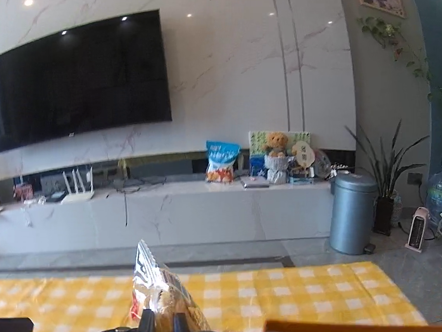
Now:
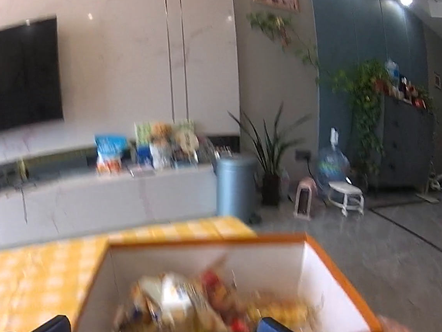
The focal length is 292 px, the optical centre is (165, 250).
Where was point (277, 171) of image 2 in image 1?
[392, 195]
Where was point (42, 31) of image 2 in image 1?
[142, 26]
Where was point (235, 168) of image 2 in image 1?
[355, 191]
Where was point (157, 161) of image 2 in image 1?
[272, 174]
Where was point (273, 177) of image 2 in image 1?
[387, 201]
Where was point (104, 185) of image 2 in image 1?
[214, 194]
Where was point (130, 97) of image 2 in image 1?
[244, 102]
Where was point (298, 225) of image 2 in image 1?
[410, 259]
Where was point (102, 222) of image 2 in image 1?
[210, 234]
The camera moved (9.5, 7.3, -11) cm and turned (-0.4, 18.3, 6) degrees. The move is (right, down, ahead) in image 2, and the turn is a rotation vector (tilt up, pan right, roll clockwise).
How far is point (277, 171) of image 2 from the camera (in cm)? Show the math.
Match in image 1: (392, 195)
Lens distortion: too large to triangulate
Depth ~ 195.0 cm
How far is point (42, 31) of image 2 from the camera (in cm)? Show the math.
Match in image 1: (142, 26)
Lens distortion: too large to triangulate
Depth ~ 124.4 cm
